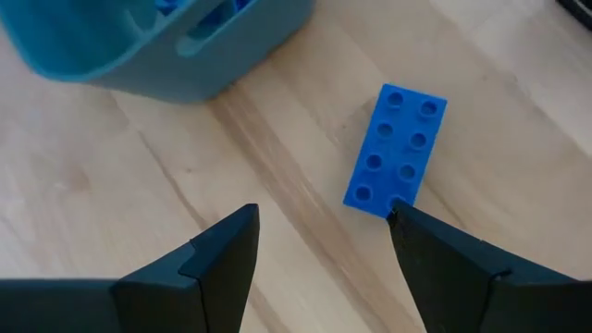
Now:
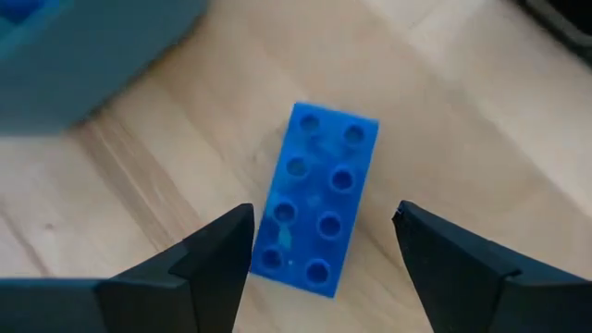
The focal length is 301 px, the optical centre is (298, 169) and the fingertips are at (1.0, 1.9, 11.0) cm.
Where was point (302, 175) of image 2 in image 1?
[389, 135]
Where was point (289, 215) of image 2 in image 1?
[378, 164]
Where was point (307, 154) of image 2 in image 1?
[393, 121]
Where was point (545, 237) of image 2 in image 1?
[576, 197]
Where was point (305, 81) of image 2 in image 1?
[388, 68]
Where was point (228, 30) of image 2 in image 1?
[329, 28]
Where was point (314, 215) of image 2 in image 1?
[396, 164]
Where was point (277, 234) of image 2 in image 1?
[368, 177]
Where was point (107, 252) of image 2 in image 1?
[231, 190]
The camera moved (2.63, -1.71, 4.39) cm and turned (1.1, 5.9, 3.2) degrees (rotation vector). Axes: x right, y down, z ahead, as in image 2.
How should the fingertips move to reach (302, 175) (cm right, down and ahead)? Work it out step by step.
Same point in image 1: (389, 135)
Lens distortion: small
With the camera's turn undone = (389, 135) rotated by (-1.1, -5.9, -3.2) degrees = (354, 138)
Parallax in x = 354 − 302 = 52 px
Pixels from centre = 354 − 298 = 56 px
Depth = (focal length × move right − pixels from centre × move ahead) ÷ parallax = (301 × 2.63 − 56 × 4.39) ÷ 52 = (791.63 − 245.84) ÷ 52 = 545.79 ÷ 52 = 10.5 cm
Right of the camera = (x − centre x) × depth ÷ focal length = (302 − 298) × 10.5 ÷ 301 = 0.1 cm
Down from the camera = (y − centre y) × depth ÷ focal length = (175 − 169) × 10.5 ÷ 301 = 0.2 cm
From the fingertips = (right, down, depth) − fingertips = (0.1, 0.2, 10.5) − (1.0, 1.9, 11.0) = (-0.9, -1.7, -0.5) cm
Between the fingers? maybe
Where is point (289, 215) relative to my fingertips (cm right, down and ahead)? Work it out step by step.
Same point in image 1: (378, 164)
Lens distortion: small
With the camera's turn undone = (378, 164) rotated by (-1.1, -5.9, -3.2) degrees = (345, 166)
Parallax in x = 345 − 289 = 56 px
Pixels from centre = 345 − 298 = 47 px
Depth = (focal length × move right − pixels from centre × move ahead) ÷ parallax = (301 × 2.63 − 47 × 4.39) ÷ 56 = (791.63 − 206.33) ÷ 56 = 585.3 ÷ 56 = 10.5 cm
Right of the camera = (x − centre x) × depth ÷ focal length = (289 − 298) × 10.5 ÷ 301 = -0.3 cm
Down from the camera = (y − centre y) × depth ÷ focal length = (215 − 169) × 10.5 ÷ 301 = 1.6 cm
From the fingertips = (right, down, depth) − fingertips = (-0.3, 1.6, 10.5) − (1.0, 1.9, 11.0) = (-1.3, -0.3, -0.5) cm
Between the fingers? yes
